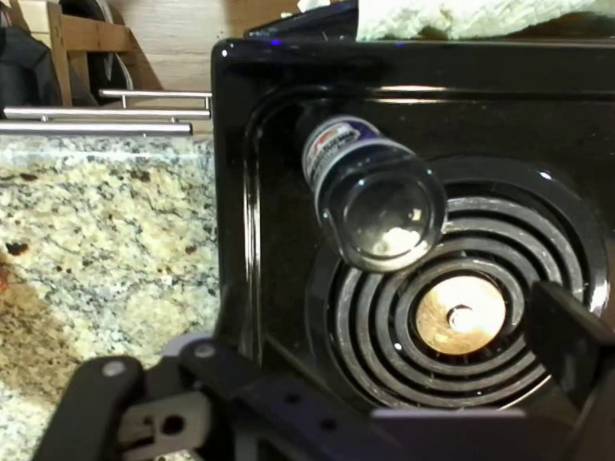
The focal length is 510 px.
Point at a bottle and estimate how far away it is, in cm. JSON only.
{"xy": [378, 189], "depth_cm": 17.3}
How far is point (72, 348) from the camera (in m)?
0.37
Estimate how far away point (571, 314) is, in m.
0.14
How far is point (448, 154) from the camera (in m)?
0.28
